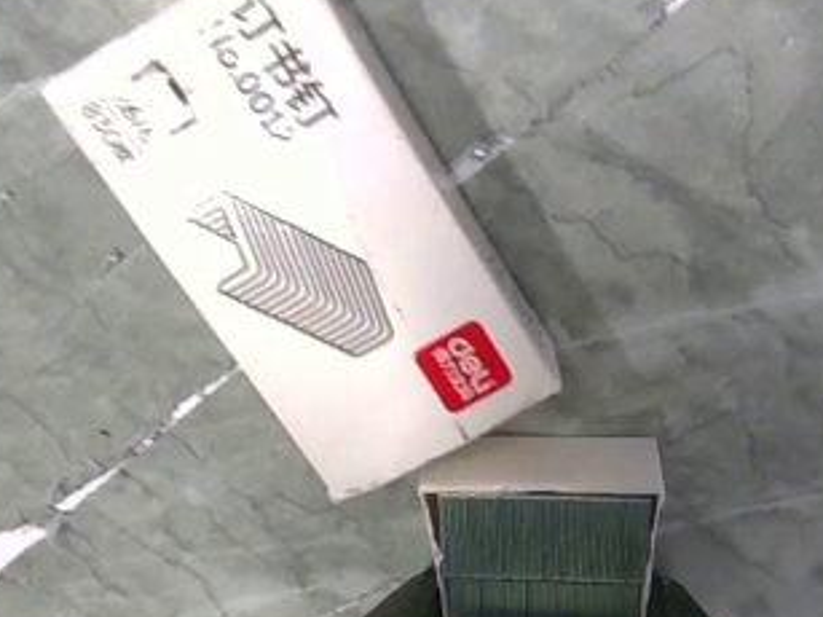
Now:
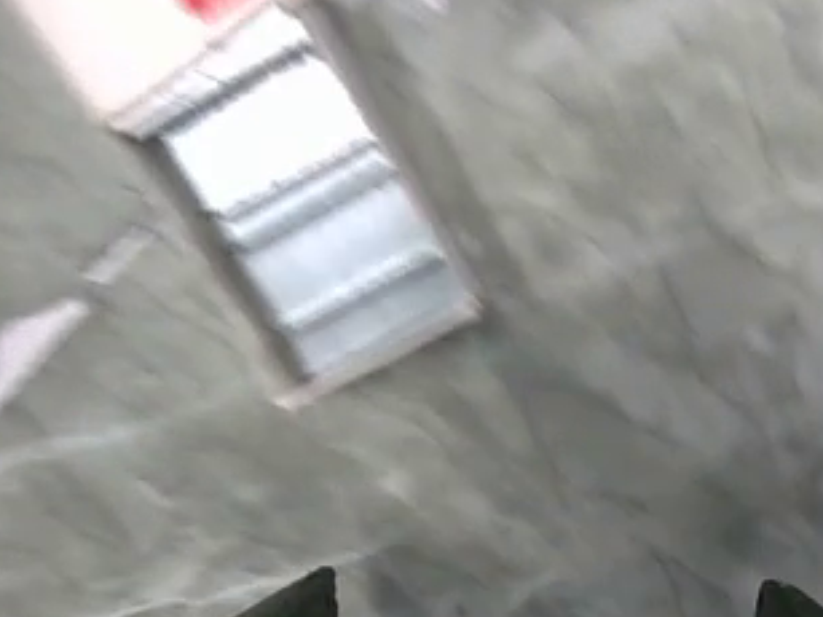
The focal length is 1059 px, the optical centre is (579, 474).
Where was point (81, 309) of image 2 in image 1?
[47, 533]
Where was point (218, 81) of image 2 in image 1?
moved
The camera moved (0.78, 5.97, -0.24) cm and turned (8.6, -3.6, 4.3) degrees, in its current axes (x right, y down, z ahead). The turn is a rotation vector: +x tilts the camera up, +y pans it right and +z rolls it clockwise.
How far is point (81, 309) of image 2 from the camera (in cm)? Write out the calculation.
Match in image 1: (47, 533)
Lens distortion: small
Without the rotation = (47, 533) rotated by (-8.6, 3.6, -4.3) degrees = (129, 728)
Shift in y = 728 - 309 = 419 px
Pixels from centre = 728 - 474 = 254 px
Depth = (focal length * move down - pixels from centre * move ahead) / shift = (1059 * 5.97 - 254 * (-0.24)) / 419 = (6322.23 - (-60.96)) / 419 = 6383.19 / 419 = 15.2 cm
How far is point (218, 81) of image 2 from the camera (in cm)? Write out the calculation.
Match in image 1: it moved, so can't triangulate
Estimated depth ≈ 13.0 cm
